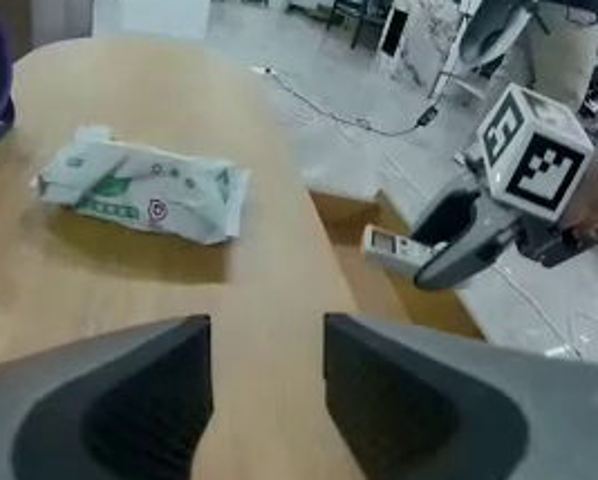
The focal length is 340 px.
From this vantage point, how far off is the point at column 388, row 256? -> Roughly 13 inches
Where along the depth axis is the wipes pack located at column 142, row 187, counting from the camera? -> Roughly 11 inches
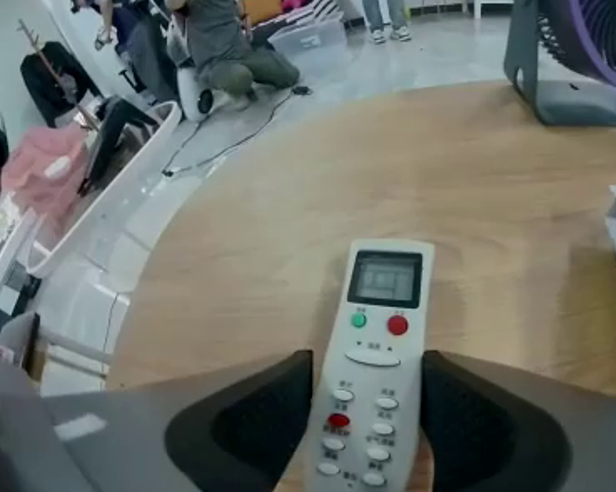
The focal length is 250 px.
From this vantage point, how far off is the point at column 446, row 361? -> Roughly 3 inches
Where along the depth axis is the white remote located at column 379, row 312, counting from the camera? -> Roughly 4 inches
